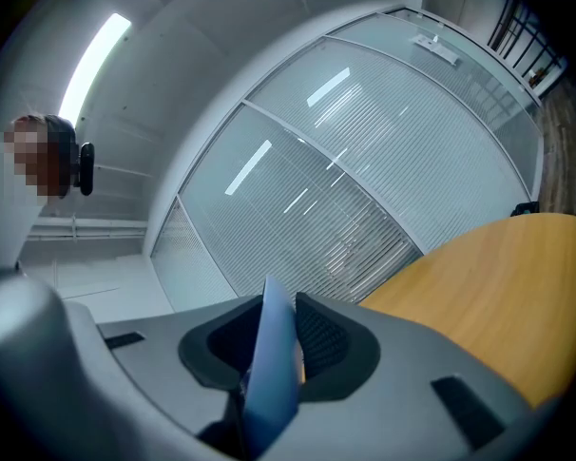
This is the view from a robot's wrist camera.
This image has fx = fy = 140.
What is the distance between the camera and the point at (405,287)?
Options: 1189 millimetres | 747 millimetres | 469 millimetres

469 millimetres

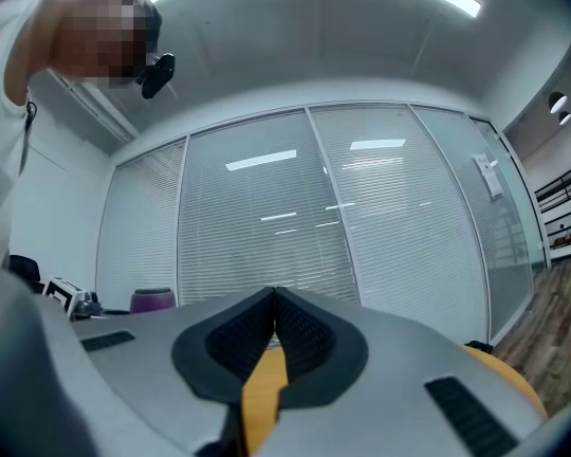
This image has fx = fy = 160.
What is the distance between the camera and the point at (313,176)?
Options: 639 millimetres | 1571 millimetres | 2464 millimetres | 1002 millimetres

1002 millimetres

